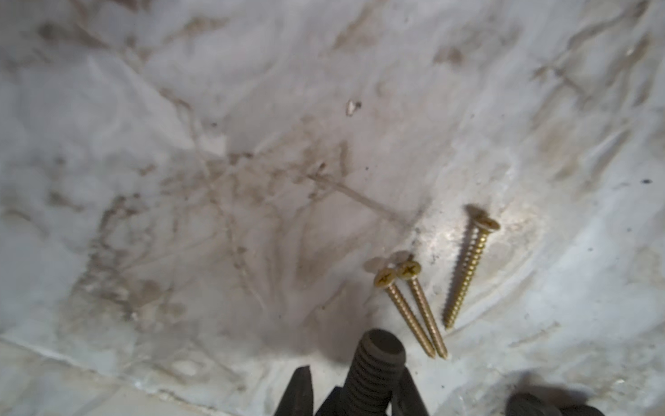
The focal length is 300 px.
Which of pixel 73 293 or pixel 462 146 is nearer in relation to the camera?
pixel 462 146

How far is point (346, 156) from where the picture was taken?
8.1cm

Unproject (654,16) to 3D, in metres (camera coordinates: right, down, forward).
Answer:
(0.076, -0.042, 0.066)

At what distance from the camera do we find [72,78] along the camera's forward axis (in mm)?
77

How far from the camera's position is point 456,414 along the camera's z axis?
0.117 meters

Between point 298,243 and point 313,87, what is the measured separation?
0.134ft

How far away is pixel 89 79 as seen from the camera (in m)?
0.077

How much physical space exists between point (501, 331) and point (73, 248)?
0.449 feet

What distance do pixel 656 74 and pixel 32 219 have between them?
0.169 m

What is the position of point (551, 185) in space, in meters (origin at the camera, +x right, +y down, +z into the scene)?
(0.062, -0.006, 0.082)

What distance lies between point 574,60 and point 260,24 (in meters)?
0.076

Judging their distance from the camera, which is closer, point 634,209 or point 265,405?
point 634,209

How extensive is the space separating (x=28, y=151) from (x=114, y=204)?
0.88 inches

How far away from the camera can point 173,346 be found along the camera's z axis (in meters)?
0.107

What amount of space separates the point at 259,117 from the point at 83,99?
4.2 cm

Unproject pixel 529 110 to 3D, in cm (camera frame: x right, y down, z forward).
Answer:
(5.1, -2.3, 7.5)

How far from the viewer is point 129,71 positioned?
7.6 centimetres

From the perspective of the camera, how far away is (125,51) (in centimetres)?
7.5

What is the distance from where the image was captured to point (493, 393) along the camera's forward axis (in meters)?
0.112

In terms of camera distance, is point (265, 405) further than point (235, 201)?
Yes

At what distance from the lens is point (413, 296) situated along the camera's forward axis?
0.097 metres
